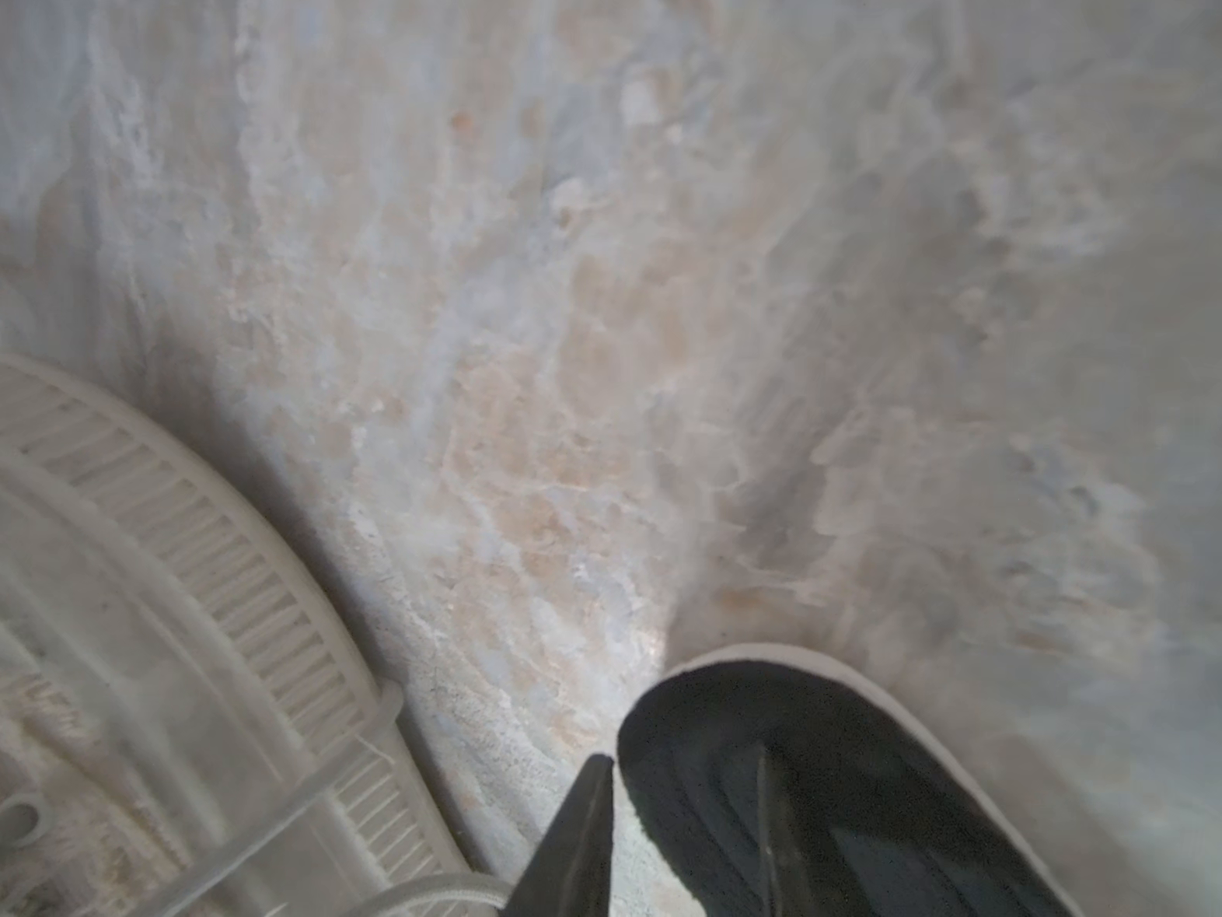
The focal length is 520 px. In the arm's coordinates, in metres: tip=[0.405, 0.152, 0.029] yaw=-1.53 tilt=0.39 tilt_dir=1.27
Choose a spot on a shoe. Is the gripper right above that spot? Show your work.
Shoe: pixel (891, 844)
Going straight down, the gripper lands at: (697, 754)
Gap right in the picture ≈ 0.035 m
Gap up in the picture ≈ -0.005 m
Picture right, in the arm's axes = (cos(yaw), sin(yaw)) = (cos(-1.53), sin(-1.53)) = (0.041, -0.999)
Picture up, in the arm's axes = (-sin(yaw), cos(yaw)) = (0.999, 0.041)
Move = gap right × picture right + gap up × picture up = 0.035 × (0.041, -0.999) + (-0.005) × (0.999, 0.041) = (-0.004, -0.035) m
Target = tip + move = (0.405, 0.152) + (-0.004, -0.035) = (0.401, 0.117) m
Distance to move = √((-0.004)² + (-0.035)²) = 0.035 m
Lined up (within 0.02 m)? 0.035 ≥ 0.02, so no
